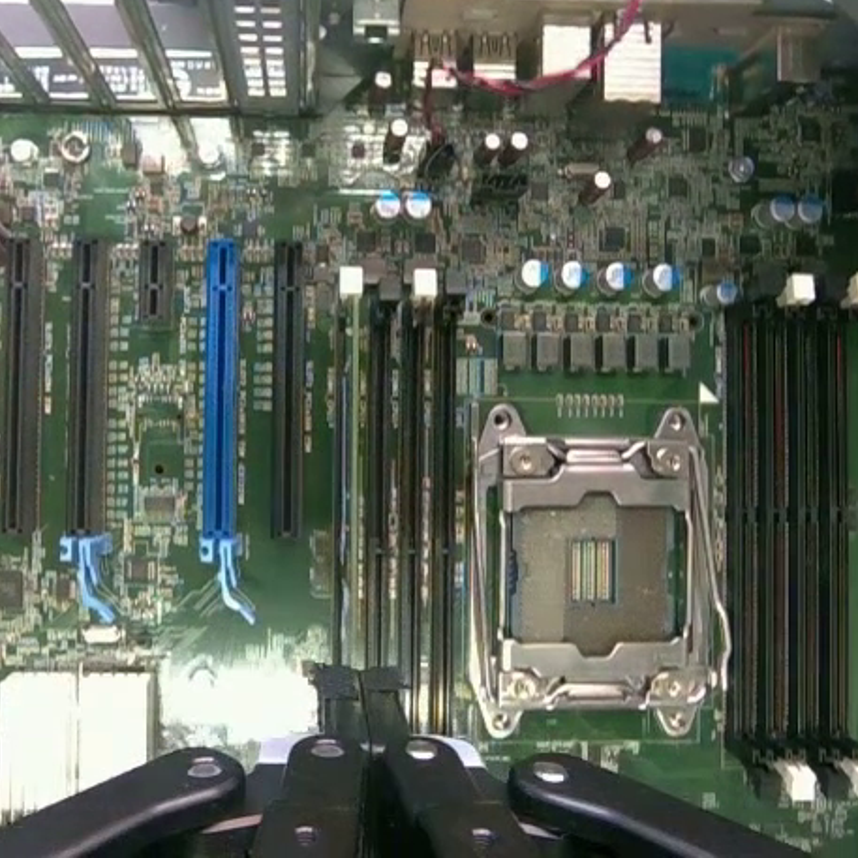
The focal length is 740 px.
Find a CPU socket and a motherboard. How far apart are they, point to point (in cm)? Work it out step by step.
CPU socket: at (596, 599), depth ≈ 22.9 cm
Motherboard: at (455, 398), depth ≈ 22.8 cm
Difference across the image ≈ 7.6 cm
Depth difference = 22.9 − 22.8 = 0.1 cm
Distance = √(difference across the image² + depth difference²) = √(7.6² + 0.1²) = 7.6 cm
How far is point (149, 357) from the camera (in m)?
0.23
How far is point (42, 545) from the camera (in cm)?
22.8
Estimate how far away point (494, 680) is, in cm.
22.8
